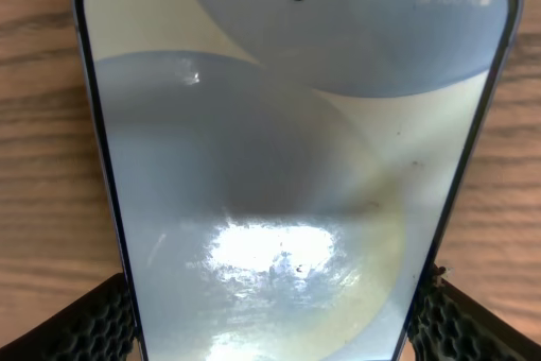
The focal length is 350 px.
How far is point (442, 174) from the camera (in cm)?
7.1
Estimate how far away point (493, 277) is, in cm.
10.6
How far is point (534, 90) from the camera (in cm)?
7.7
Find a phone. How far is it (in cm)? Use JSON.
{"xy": [289, 91], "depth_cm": 6.6}
